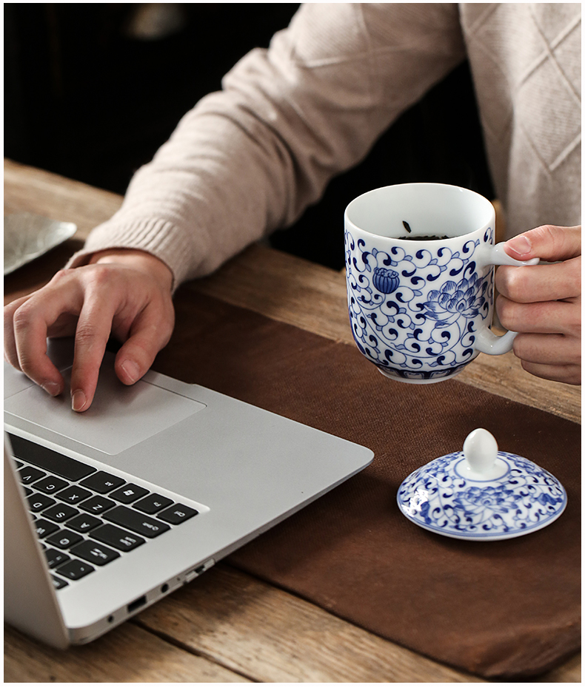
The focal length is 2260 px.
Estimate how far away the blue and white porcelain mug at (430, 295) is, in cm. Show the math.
Edge pixels: (442, 183), (442, 381)
True size ≈ 10.9 cm
Size in pixels = 381 − 183 = 198 px
Distance from the camera = focal length × true size / size in pixels = 2260 × 10.9 / 198 = 124.4 cm
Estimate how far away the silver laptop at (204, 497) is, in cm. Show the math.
Edge pixels: (4, 458), (373, 458)
True size ≈ 20.3 cm
Size in pixels = 373 − 4 = 369 px
Distance from the camera = focal length × true size / size in pixels = 2260 × 20.3 / 369 = 124.3 cm
